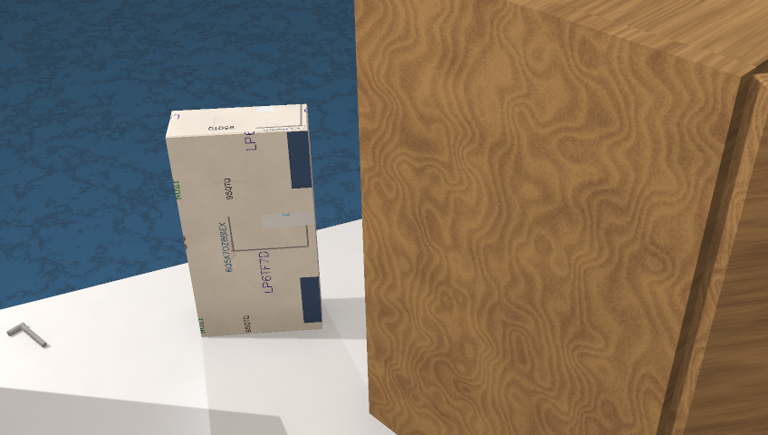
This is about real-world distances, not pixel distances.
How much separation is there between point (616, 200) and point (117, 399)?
41.7 centimetres

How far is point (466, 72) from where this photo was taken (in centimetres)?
41.3

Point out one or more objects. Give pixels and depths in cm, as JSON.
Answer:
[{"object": "hex key", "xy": [27, 333], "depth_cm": 69.4}]

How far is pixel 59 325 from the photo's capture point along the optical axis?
0.706 m

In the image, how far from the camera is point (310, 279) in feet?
2.189

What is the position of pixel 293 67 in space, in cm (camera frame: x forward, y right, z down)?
(302.2, -31.0, -51.5)

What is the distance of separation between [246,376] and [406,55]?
316mm

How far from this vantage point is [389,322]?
1.816ft

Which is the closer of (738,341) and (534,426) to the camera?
(738,341)

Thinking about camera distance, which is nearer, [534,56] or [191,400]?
[534,56]

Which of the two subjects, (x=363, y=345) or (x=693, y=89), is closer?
(x=693, y=89)

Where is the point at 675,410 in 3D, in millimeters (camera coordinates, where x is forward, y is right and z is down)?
(412, 136, 91)

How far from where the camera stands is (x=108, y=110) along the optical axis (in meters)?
2.787

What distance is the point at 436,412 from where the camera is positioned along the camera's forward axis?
1.833ft

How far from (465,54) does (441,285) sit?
0.144 meters

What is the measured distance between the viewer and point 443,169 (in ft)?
1.490

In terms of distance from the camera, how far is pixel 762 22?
35.5 cm

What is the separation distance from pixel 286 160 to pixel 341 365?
0.165 m
